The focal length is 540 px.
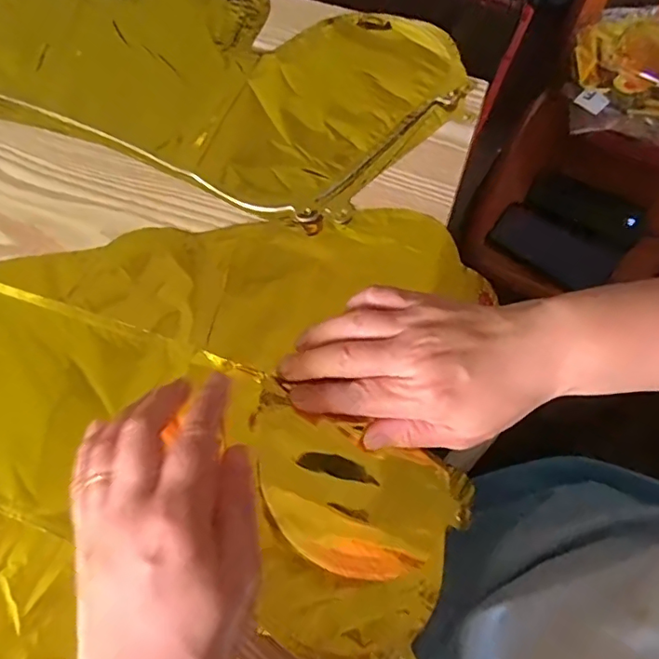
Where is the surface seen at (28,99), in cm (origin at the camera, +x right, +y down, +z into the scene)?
(-23.4, -17.9, 40.1)

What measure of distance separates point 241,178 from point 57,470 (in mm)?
226

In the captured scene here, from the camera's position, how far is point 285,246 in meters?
0.365

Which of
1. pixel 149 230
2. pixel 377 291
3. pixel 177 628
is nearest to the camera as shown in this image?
pixel 177 628

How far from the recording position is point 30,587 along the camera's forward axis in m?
0.287

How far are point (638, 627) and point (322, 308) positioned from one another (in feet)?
0.735

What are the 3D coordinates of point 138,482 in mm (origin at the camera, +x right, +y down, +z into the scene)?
(-84, 67, 235)

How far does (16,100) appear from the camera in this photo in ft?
1.316

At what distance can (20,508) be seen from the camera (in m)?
0.296

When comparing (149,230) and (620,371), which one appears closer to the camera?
(620,371)

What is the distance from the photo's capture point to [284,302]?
351mm

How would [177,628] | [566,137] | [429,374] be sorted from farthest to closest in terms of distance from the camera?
[566,137] → [429,374] → [177,628]

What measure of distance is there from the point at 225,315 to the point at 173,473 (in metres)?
0.131

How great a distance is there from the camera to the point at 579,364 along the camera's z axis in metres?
0.295

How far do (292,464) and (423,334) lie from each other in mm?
103

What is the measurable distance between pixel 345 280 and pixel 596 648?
23.1cm

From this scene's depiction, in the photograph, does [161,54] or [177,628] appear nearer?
[177,628]

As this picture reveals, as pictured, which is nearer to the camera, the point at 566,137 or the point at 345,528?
the point at 345,528

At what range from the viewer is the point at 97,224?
1.204 ft

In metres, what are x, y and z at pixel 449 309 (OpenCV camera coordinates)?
(0.068, -0.012, 0.310)

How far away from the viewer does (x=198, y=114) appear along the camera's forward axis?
1.312ft

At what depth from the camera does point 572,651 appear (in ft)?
0.777

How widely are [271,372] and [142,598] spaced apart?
0.145 m
